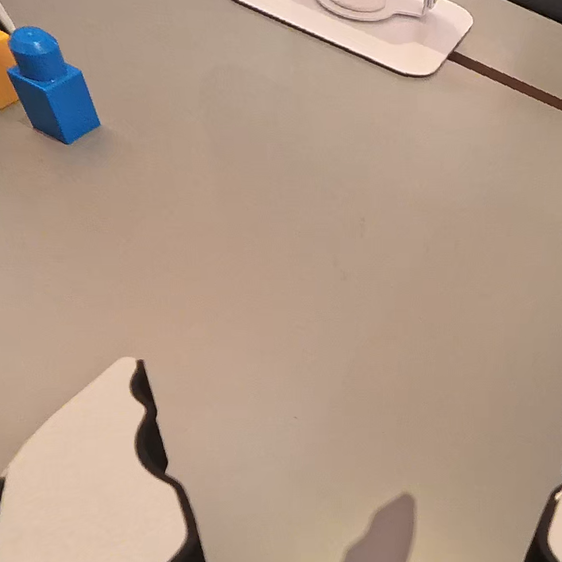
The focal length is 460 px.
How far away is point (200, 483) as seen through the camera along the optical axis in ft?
0.735

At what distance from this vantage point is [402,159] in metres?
0.393

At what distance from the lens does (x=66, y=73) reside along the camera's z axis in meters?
0.368

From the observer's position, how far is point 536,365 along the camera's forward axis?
26.7cm

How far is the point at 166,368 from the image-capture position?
0.267m

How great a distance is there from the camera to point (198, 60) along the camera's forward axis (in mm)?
461

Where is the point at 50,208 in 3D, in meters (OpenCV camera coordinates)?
(-0.139, -0.039, 0.343)

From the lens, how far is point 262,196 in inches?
14.10

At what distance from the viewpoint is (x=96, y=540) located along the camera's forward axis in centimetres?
6.9

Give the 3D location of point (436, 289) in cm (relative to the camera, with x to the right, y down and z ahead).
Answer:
(10.7, 0.7, 30.7)

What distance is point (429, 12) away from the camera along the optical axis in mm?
543
